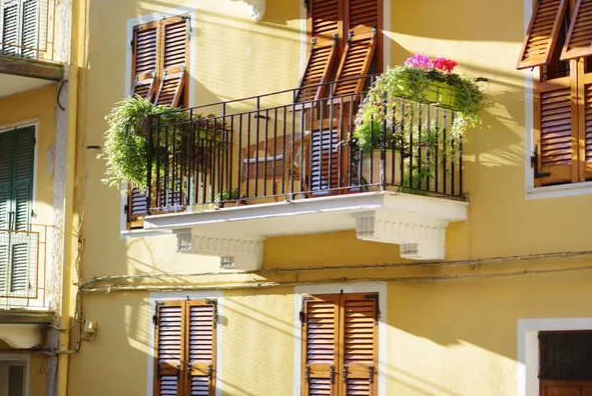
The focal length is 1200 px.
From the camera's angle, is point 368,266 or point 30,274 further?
point 30,274

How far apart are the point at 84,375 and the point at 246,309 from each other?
8.40 feet

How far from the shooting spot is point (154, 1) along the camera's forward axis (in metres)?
13.0

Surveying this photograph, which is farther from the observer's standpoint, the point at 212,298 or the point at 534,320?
the point at 212,298

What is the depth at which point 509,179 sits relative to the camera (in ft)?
31.8

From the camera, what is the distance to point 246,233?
1135cm

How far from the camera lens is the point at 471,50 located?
10.1 metres

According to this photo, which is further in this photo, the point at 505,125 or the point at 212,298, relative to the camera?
the point at 212,298

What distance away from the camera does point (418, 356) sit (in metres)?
10.2

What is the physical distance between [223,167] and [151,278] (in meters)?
1.96

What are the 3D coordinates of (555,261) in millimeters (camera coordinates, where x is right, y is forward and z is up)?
(2014, 9313, -492)

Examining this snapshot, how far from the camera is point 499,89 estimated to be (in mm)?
9852

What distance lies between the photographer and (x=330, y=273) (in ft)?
35.8

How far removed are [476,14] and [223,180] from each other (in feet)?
9.66

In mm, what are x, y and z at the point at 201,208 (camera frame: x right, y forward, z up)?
(-939, 11882, -104)

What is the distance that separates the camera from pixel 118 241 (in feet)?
42.7

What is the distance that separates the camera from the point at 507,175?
9704 mm

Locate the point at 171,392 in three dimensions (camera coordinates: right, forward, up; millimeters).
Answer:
(-1270, 12210, -1976)

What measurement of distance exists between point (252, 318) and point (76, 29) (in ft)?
14.4

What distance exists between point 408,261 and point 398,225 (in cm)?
78

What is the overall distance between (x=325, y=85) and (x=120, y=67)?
3.16 meters
